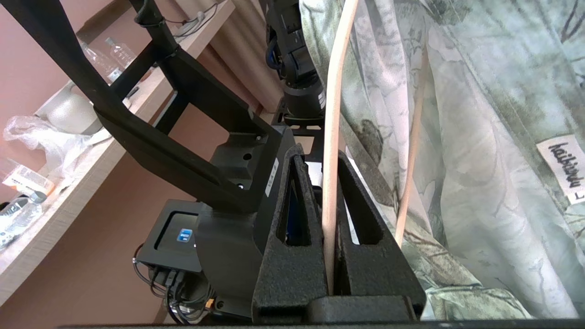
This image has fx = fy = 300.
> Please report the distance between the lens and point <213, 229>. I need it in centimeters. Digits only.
25.9
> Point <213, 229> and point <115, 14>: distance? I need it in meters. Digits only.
1.484
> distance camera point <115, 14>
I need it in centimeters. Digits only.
131.4
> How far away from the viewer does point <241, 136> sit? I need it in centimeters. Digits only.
29.3
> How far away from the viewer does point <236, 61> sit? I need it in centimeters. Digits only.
176.3
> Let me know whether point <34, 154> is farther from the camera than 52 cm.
Yes.
